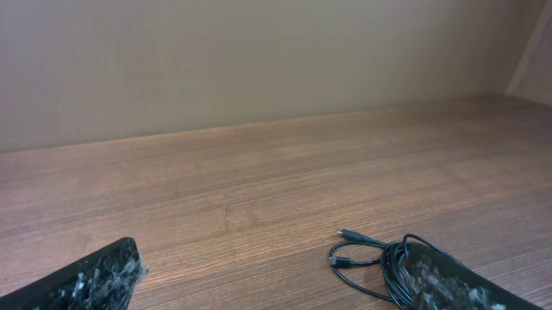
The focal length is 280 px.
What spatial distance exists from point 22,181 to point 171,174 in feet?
0.739

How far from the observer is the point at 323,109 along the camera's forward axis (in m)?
0.707

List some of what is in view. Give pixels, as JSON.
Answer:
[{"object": "cables", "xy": [366, 257]}]

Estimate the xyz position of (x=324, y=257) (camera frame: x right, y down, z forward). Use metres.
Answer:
(0.053, 0.113, 0.312)

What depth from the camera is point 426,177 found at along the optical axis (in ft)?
1.490

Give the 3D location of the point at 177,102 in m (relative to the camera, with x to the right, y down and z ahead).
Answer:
(-0.207, -0.112, 0.579)

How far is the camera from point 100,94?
0.525 m

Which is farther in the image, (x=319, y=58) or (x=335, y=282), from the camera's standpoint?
(x=319, y=58)

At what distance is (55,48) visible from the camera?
469 mm

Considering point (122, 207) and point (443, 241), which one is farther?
point (122, 207)

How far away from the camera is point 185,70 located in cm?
55.4

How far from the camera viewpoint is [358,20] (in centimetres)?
62.5

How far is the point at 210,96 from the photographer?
1.957 feet

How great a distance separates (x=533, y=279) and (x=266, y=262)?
0.921 feet

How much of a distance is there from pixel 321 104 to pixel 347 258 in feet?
1.521

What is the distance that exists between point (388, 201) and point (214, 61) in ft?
1.374

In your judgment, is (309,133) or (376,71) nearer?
(309,133)

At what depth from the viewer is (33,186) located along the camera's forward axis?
16.45 inches
